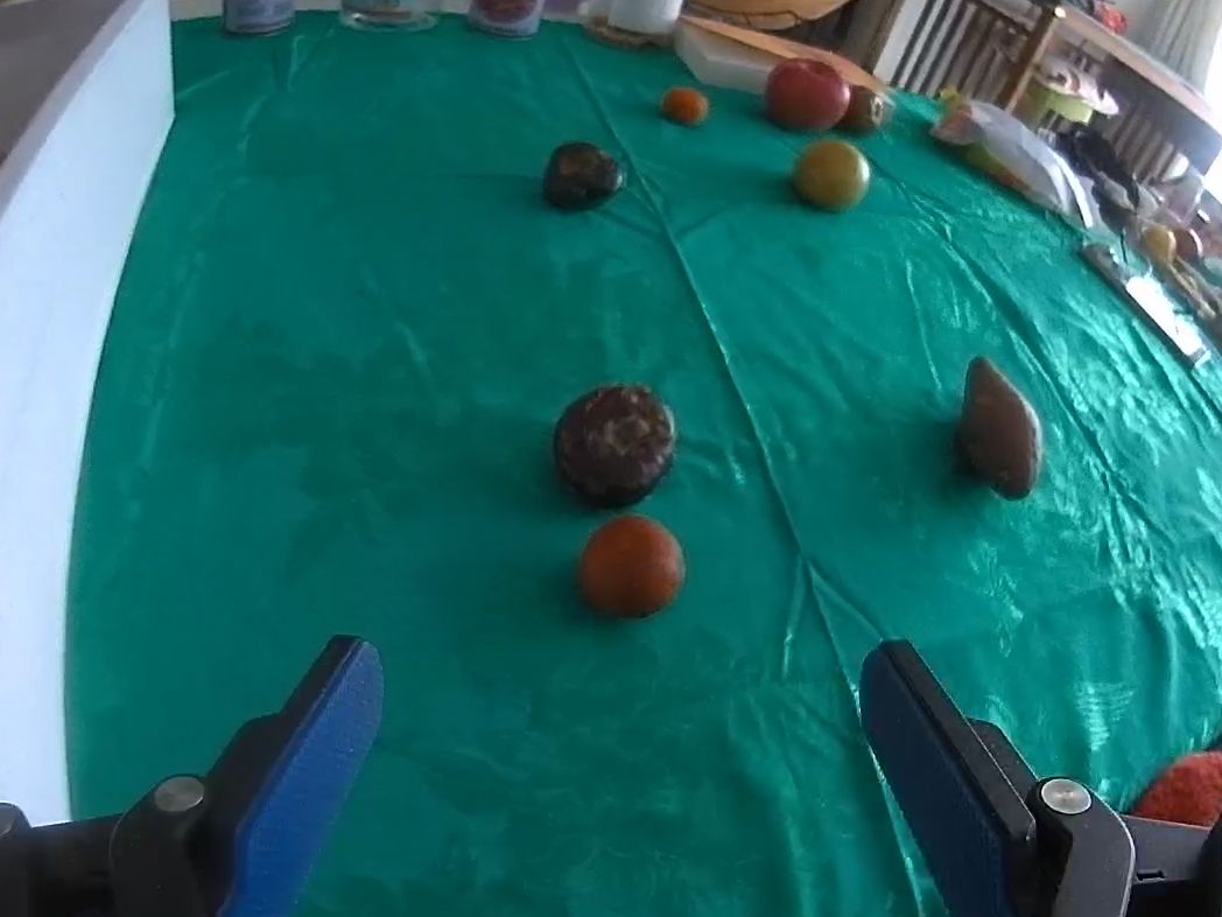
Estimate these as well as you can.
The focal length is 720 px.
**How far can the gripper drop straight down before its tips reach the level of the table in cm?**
8.0 cm

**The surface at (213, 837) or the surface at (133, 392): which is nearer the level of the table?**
the surface at (133, 392)

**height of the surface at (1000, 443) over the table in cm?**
2.5 cm

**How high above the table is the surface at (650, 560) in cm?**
2.3 cm

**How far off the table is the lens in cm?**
19.9 cm

